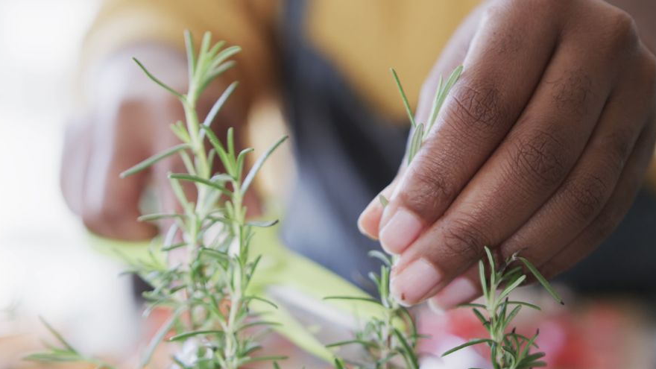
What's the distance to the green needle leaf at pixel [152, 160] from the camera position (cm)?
34 cm
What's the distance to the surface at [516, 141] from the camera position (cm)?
35 cm
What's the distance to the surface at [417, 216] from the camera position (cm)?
33 cm
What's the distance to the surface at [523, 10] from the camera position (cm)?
35 cm
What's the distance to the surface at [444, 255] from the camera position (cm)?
33 cm
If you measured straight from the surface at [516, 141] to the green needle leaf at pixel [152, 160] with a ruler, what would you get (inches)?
5 in
